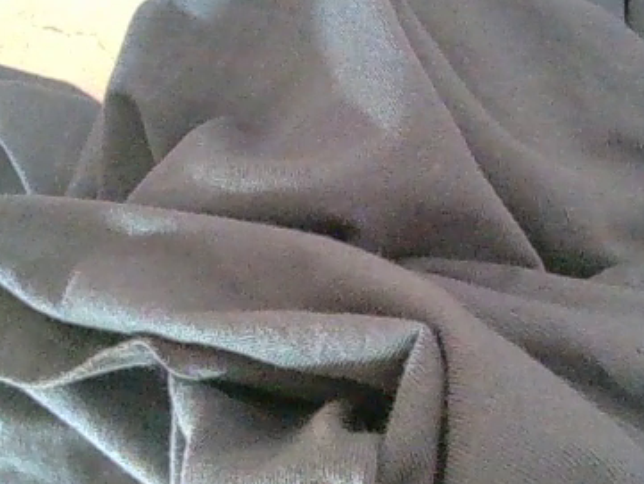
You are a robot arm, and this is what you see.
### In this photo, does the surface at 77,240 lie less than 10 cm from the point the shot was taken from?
No.

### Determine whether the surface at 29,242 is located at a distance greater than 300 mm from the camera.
No.

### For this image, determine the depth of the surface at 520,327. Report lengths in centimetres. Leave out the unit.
12.3

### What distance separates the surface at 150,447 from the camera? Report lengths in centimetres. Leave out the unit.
17.7

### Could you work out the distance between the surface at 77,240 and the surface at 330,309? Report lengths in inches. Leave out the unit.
2.9

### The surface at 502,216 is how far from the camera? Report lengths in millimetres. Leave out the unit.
152

